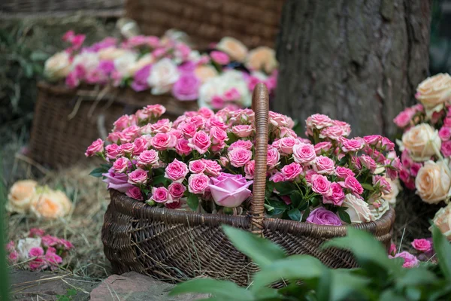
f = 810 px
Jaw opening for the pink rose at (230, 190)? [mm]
65 millimeters.
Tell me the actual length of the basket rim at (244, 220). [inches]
17.6 inches.
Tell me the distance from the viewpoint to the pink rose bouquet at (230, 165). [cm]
138.2 centimeters.
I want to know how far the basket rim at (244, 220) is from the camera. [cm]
129.3 centimeters.
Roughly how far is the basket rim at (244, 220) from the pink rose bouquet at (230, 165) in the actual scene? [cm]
12.6 centimeters.
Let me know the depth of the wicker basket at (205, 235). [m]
1.320 meters.
